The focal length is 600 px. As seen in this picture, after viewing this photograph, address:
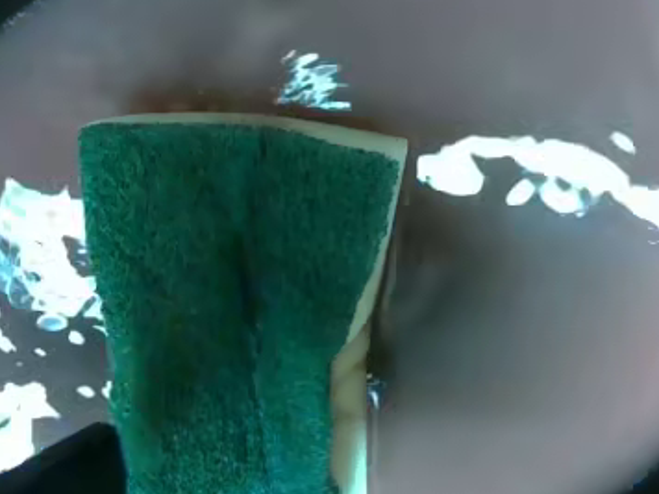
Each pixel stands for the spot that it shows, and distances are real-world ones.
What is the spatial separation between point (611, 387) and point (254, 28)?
0.387 ft

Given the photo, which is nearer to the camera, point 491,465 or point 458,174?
point 458,174

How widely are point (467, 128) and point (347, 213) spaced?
45 mm

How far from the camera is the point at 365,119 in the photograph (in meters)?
0.124

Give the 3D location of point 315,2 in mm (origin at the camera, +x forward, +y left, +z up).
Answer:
(117, 2, 47)

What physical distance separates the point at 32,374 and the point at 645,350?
141 mm

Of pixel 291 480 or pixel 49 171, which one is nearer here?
pixel 291 480

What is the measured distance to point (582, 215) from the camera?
131 millimetres

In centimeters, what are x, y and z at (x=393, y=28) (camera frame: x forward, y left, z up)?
(11.9, -1.3, 4.4)

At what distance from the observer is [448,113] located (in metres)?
0.124

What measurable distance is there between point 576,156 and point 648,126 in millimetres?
18

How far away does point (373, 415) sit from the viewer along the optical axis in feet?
0.468

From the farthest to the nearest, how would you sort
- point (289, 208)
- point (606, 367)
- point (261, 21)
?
point (606, 367) > point (261, 21) > point (289, 208)

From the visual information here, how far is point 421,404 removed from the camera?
5.62 inches

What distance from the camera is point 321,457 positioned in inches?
3.95

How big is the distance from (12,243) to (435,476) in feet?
0.357

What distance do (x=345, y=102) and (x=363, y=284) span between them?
0.145 ft

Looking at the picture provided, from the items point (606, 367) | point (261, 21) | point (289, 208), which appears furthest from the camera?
point (606, 367)

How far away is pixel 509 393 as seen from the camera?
0.143m

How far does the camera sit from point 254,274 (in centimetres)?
9.8

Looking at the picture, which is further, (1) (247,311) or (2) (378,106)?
(2) (378,106)

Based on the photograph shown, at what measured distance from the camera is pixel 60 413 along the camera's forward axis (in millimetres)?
138

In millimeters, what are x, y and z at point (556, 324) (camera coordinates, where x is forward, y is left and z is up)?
(139, -54, -19)
